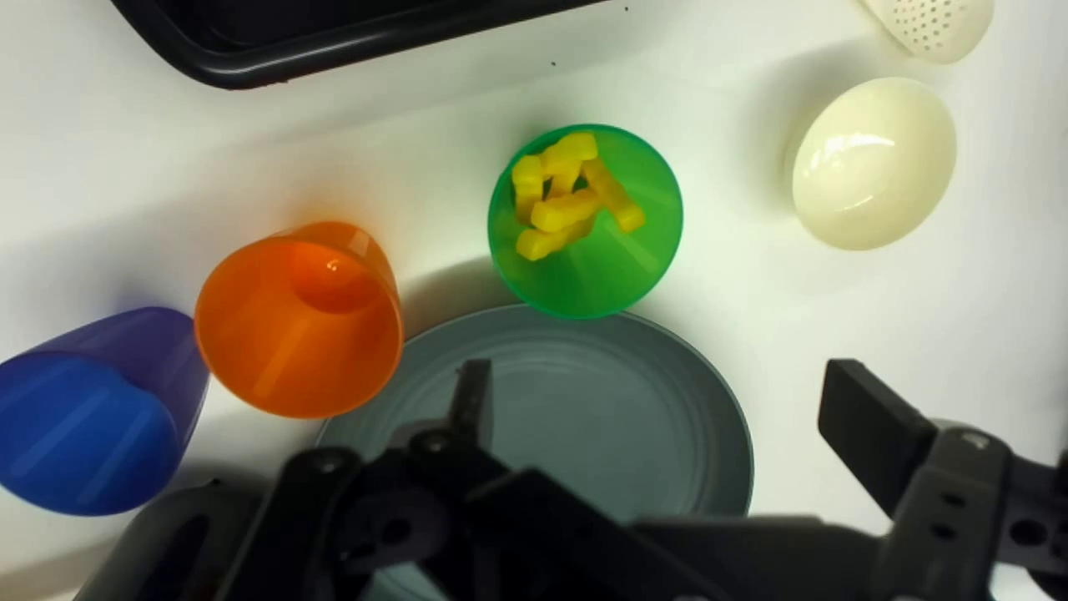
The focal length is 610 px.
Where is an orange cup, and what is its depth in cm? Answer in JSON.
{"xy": [292, 351], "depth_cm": 28.9}
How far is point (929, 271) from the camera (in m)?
0.359
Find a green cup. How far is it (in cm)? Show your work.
Pixel: (634, 267)
Edges: (585, 124), (585, 319)
Size in the image = 319 - 124 = 195 px
True size ~ 7.9 cm
Distance from the camera = focal length * true size / size in the image = 610 * 7.9 / 195 = 24.7 cm
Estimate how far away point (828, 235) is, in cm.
31.6
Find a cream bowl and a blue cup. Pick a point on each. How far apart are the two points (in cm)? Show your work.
Cream bowl: at (872, 168), depth ~ 31.7 cm
Blue cup: at (84, 426), depth ~ 29.3 cm
Offset in the image plane ~ 41.0 cm
Depth offset = 31.7 - 29.3 = 2.4 cm
Straight-line distance = sqrt(offset in the image plane**2 + depth offset**2) = sqrt(41.0**2 + 2.4**2) = 41.1 cm
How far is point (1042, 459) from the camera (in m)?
0.435
